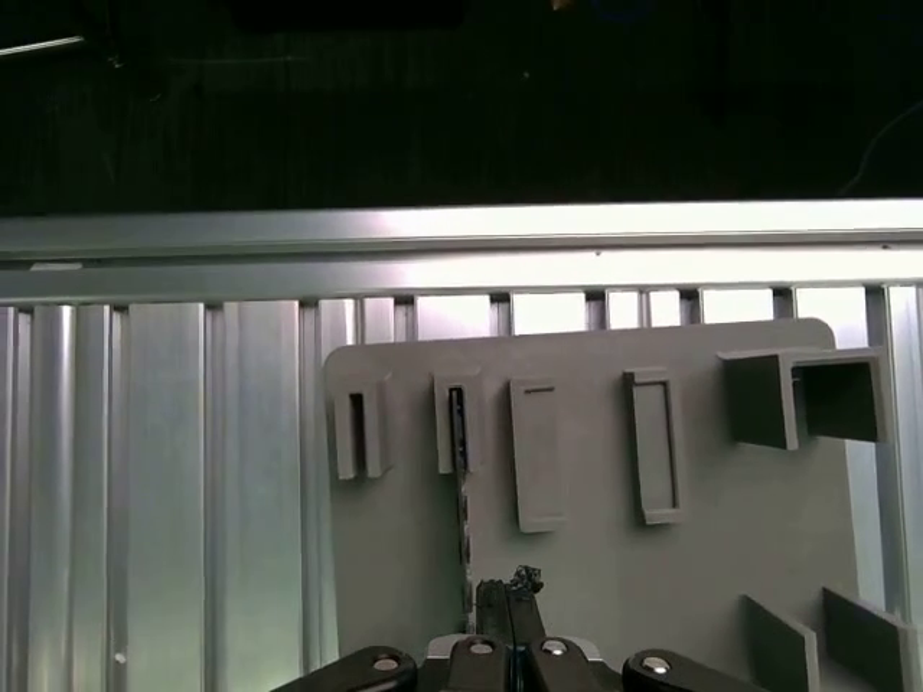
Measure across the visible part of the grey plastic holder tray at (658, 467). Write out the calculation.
Actual size ≈ 20.8 cm
Edges: (333, 534), (850, 505)
Apparent size = √((850 − 333)² + (534 − 505)²) = 518 px
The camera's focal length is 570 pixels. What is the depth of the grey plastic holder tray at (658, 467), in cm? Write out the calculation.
Distance from the camera = focal length × actual size ÷ apparent size = 570 × 20.8 ÷ 518 = 22.9 cm
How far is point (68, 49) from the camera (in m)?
1.01
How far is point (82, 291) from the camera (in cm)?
23.2
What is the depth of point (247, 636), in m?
0.23
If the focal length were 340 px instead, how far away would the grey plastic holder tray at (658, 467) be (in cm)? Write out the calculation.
Distance from the camera = focal length × actual size ÷ apparent size = 340 × 20.8 ÷ 518 = 13.7 cm
